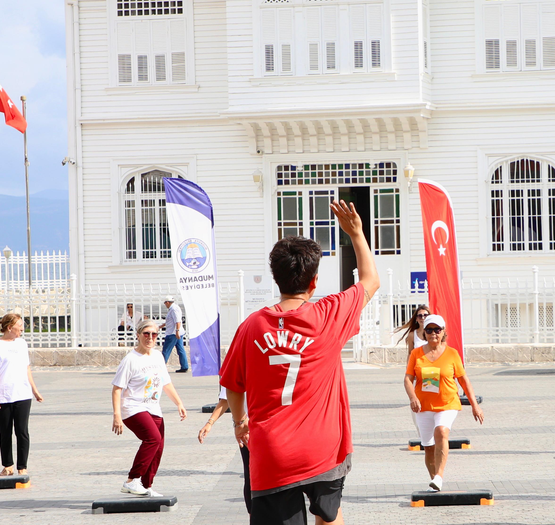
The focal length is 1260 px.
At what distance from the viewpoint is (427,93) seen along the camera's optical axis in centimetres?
2852

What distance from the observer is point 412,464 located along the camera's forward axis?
40.9 feet

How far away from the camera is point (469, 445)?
1366 centimetres

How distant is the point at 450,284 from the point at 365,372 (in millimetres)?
8497

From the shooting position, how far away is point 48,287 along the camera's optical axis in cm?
2850

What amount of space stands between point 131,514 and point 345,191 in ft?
64.4

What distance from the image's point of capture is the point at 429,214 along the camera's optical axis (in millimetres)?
16206

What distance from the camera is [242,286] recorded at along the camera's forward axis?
88.1ft

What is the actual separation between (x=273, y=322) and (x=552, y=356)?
2059 centimetres

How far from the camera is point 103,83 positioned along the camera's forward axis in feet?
99.5

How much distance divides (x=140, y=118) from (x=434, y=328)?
65.9ft

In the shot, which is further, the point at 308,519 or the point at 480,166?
the point at 480,166

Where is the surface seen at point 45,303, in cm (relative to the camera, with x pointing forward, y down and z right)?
(2849, 90, -515)

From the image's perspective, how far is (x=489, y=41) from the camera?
28.5m

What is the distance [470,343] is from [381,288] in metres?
2.63

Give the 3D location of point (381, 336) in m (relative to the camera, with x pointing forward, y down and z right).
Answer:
(26.36, 1.57, 2.18)

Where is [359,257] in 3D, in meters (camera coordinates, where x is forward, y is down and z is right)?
(5.73, -0.02, 0.38)

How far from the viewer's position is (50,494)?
11509 millimetres

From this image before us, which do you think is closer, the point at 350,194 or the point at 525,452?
the point at 525,452

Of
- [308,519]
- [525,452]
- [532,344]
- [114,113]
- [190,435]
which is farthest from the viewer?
[114,113]

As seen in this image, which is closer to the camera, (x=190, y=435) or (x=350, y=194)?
(x=190, y=435)

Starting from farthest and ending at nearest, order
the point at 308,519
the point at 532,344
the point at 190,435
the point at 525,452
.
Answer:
1. the point at 532,344
2. the point at 190,435
3. the point at 525,452
4. the point at 308,519

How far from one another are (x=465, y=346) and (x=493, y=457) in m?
13.6
